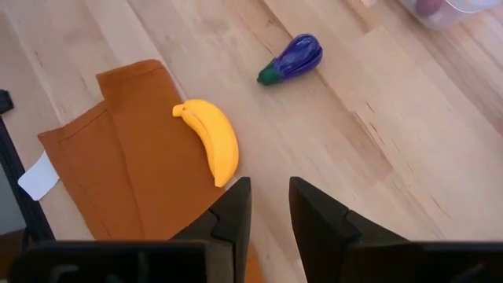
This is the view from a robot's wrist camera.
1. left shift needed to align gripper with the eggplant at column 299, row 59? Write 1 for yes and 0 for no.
0
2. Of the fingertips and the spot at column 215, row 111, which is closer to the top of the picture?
the spot at column 215, row 111
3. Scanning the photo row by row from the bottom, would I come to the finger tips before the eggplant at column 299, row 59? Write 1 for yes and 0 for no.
1
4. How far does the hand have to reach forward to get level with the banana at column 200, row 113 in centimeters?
about 15.3 cm
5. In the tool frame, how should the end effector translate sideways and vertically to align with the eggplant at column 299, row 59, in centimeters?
right 4.0 cm, up 4.5 cm
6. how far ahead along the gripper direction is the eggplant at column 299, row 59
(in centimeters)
about 18.0 cm
